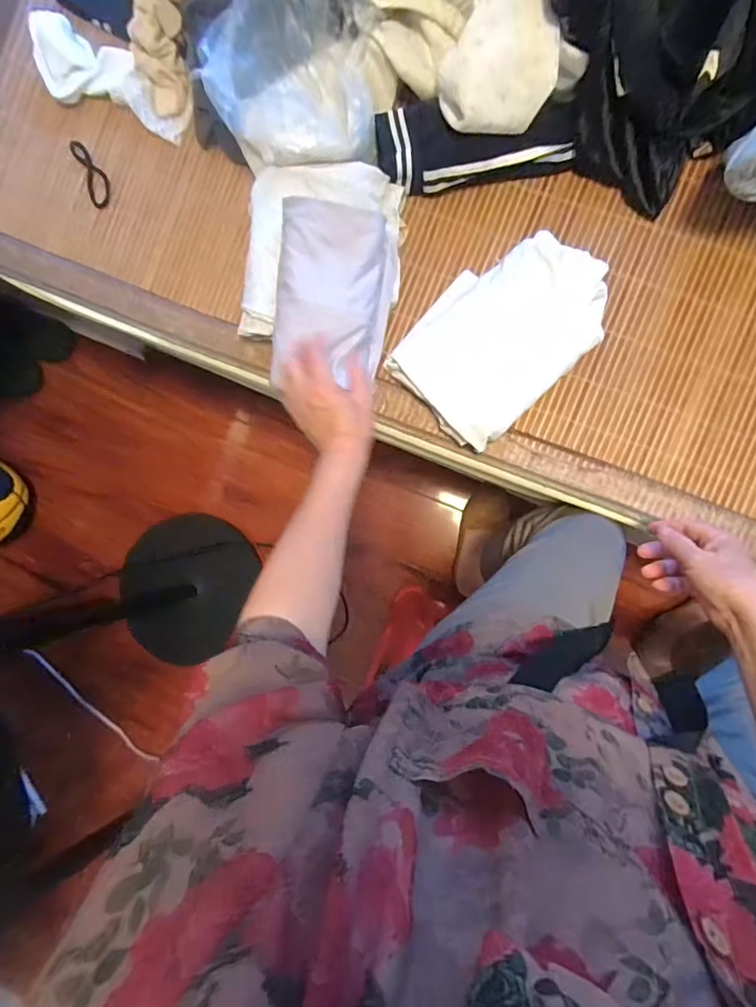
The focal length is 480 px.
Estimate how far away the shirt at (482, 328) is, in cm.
57.4
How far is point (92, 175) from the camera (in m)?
0.66
